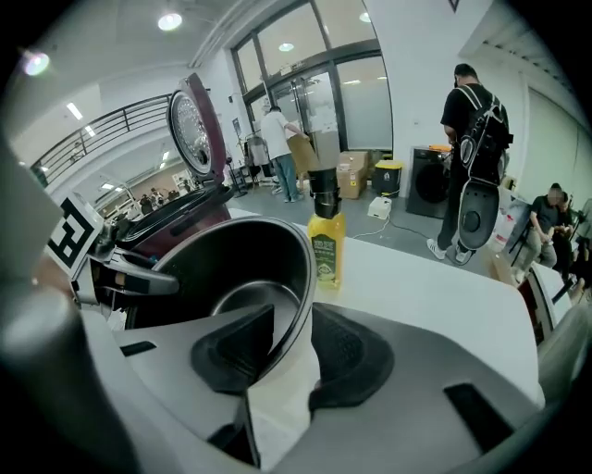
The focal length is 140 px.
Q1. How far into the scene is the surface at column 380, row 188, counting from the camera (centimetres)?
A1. 200.8 centimetres

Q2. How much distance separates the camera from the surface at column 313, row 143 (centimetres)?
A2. 275.5 centimetres

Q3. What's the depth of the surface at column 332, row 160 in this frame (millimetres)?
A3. 2769 millimetres

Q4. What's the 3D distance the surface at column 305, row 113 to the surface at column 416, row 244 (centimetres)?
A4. 312.0 centimetres

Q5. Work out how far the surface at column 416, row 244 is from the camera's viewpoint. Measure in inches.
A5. 45.6 inches

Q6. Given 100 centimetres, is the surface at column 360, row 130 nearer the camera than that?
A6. no

